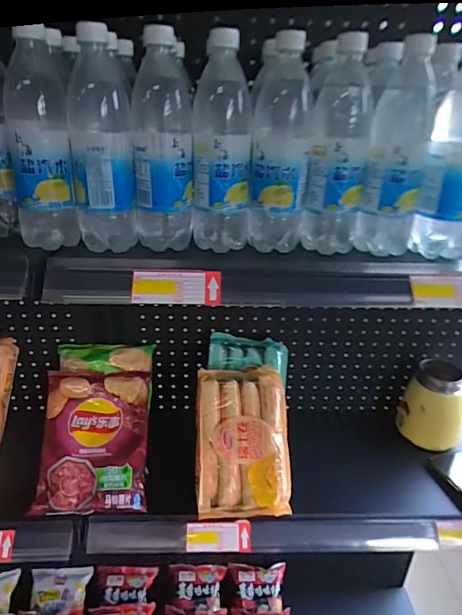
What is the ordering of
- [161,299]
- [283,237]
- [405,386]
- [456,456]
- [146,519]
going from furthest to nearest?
[405,386], [456,456], [146,519], [283,237], [161,299]

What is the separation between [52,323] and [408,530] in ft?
2.155

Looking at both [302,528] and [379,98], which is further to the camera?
[302,528]

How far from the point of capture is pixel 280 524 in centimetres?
65.5

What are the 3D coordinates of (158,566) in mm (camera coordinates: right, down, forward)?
(-173, 619, 1045)

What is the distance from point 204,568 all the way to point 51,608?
0.346 meters

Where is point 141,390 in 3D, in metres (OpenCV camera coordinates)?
(-0.148, 0.138, 0.726)

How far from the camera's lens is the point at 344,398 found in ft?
2.807

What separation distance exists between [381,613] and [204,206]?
1.139 metres

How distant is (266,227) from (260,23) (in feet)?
0.933

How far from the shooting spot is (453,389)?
2.445 ft

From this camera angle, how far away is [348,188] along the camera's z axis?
1.614 ft

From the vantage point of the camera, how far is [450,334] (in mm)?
798

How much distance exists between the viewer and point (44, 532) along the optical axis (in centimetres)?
62.3

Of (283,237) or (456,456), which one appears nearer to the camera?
(283,237)

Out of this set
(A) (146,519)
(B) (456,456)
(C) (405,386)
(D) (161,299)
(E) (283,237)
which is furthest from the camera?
(C) (405,386)

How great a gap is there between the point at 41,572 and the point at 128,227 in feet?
2.987

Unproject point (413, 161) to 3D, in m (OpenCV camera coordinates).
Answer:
(0.203, -0.162, 0.486)

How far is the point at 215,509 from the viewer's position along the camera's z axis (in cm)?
63.2

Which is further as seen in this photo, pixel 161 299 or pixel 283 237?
pixel 283 237

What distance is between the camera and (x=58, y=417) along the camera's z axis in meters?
0.685

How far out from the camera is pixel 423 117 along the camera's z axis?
46.8 centimetres

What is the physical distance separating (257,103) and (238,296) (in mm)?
215
